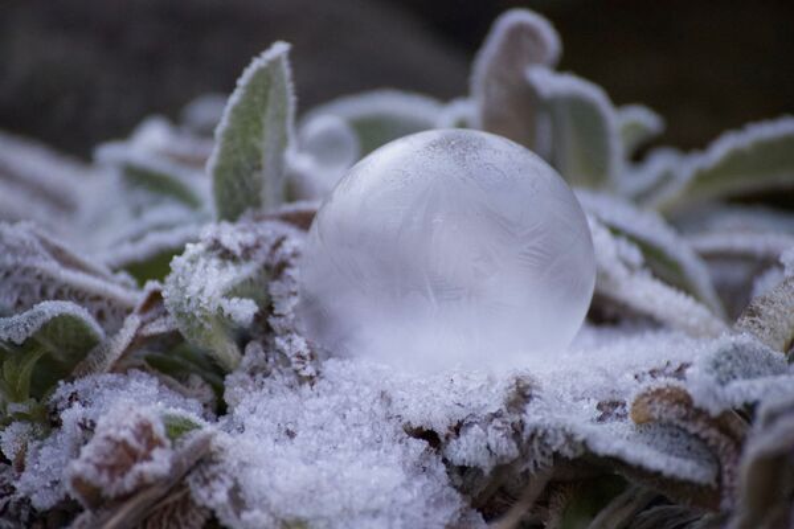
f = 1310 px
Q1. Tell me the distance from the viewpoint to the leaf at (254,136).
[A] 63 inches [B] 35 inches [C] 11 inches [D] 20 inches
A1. C

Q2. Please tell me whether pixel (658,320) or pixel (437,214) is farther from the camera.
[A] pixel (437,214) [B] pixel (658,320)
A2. B

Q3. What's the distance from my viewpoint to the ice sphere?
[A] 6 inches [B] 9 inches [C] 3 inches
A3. B

